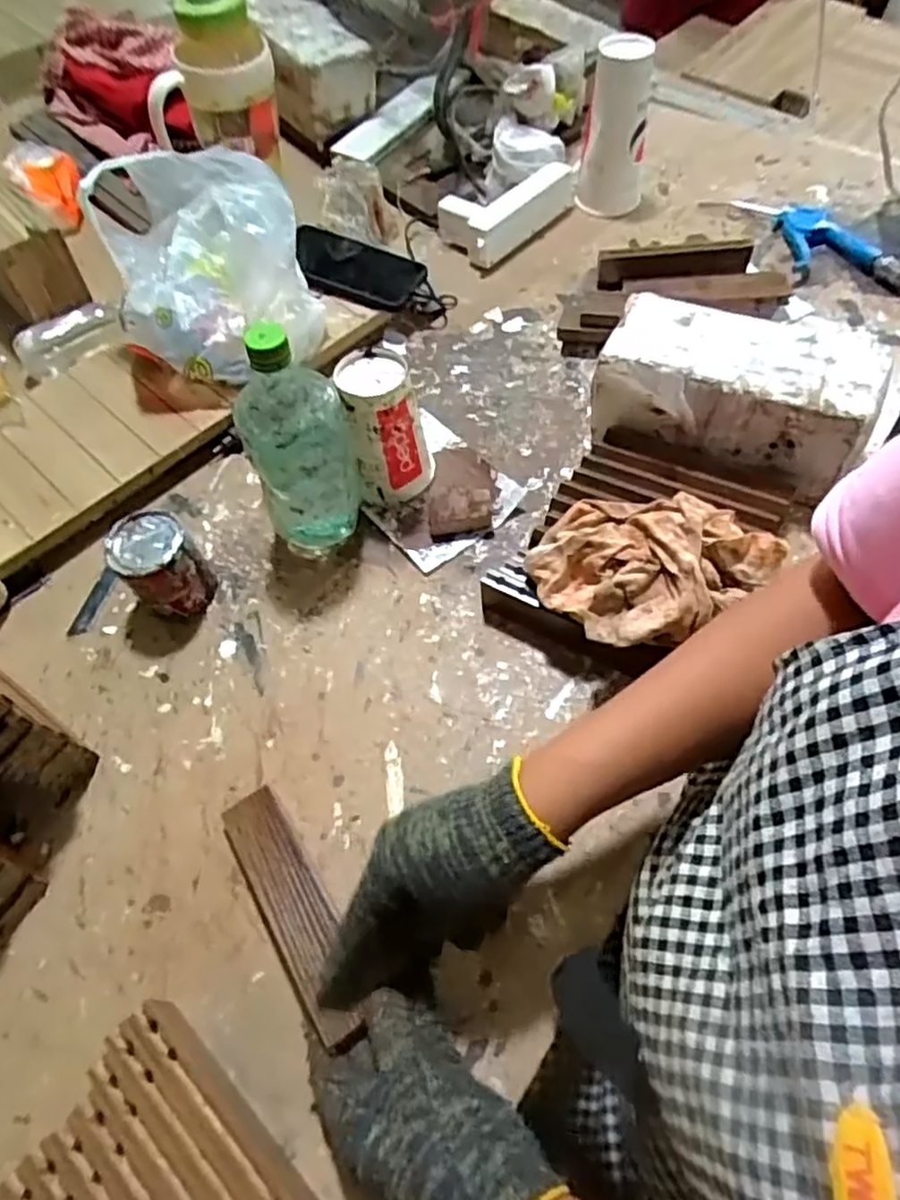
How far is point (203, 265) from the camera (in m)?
0.637
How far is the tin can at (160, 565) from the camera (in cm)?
59.7
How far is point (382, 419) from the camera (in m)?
0.601
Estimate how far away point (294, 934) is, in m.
0.454
